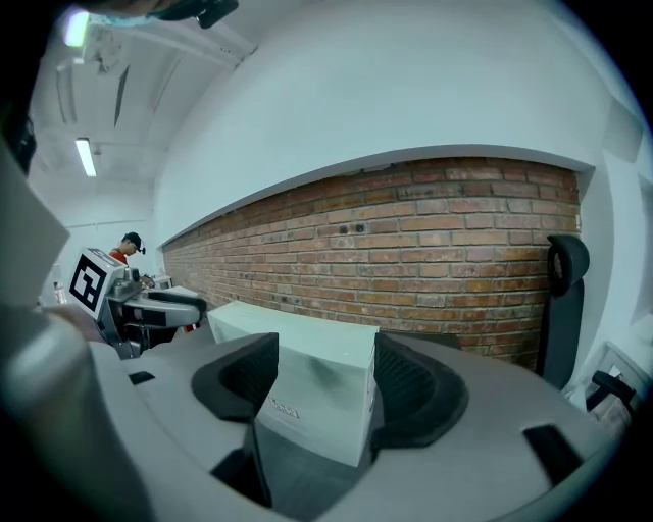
1. Which has the larger depth value, point (x=365, y=143) or point (x=251, y=246)?
Point (x=251, y=246)
2. Which has the larger depth value, point (x=260, y=189) or point (x=228, y=173)?
Point (x=228, y=173)
3. Which has the larger depth value, point (x=378, y=153) or point (x=432, y=238)?
Point (x=432, y=238)
4. What's the depth to point (x=455, y=321)?
47.9 cm
5. What's the 3D distance point (x=432, y=238) to point (x=365, y=143)?
40.5 cm
